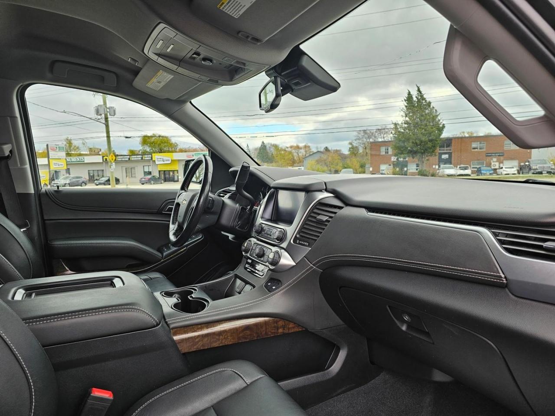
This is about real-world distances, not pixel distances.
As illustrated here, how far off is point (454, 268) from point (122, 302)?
101cm

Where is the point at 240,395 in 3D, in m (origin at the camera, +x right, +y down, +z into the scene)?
(-0.10, 0.53, 1.04)

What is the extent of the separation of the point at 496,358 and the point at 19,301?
4.74 ft

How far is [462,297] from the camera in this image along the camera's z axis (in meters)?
1.02

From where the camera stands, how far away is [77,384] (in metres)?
1.08

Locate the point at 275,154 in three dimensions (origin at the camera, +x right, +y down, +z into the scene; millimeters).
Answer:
(-13, -366, 2527)

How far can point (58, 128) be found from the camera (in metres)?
2.74

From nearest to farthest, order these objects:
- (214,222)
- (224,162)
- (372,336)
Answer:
(372,336) → (214,222) → (224,162)

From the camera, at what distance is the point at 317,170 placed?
212cm

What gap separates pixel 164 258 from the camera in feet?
8.70

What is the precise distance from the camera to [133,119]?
9.14 ft

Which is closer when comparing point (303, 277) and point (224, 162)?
point (303, 277)

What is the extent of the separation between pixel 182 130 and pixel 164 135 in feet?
0.53

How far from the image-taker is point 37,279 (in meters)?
1.44

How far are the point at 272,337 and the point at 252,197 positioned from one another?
0.95m

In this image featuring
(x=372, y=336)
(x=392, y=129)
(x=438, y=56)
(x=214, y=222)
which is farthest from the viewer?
(x=214, y=222)

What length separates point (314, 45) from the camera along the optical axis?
76.9 inches

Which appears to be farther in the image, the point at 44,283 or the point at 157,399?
the point at 44,283

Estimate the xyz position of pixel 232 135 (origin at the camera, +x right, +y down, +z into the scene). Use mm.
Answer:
(-333, -535, 2742)

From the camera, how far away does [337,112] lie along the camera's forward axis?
7.20ft

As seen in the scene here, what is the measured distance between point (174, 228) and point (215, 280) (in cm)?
39

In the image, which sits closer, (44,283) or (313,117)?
(44,283)

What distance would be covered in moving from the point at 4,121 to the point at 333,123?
2161 millimetres
